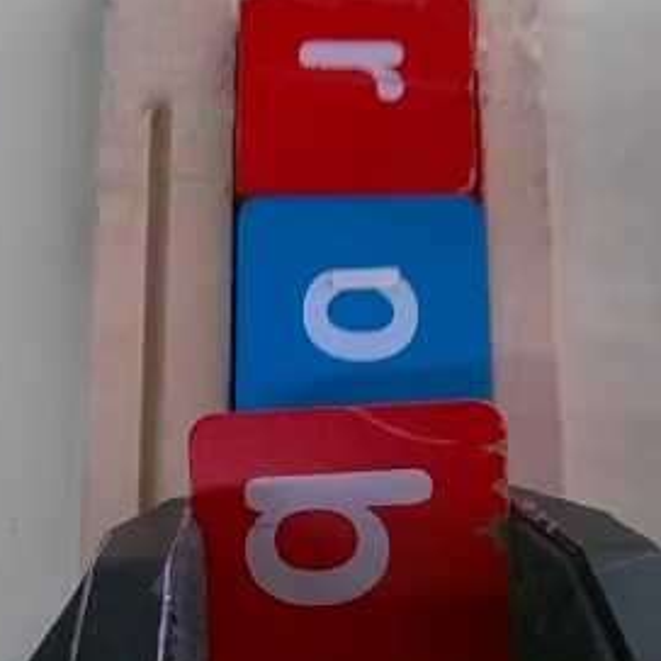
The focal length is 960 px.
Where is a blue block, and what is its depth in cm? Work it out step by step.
Pixel: (363, 290)
Edges: (236, 303), (487, 303)
Span in pixels = 487 - 236 = 251 px
Real span ≈ 3.0 cm
Distance = focal length · real span / span in pixels = 960 · 3.0 / 251 = 11.5 cm
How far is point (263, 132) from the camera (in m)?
0.12
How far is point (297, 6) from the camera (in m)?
0.12
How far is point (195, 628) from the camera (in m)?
0.09
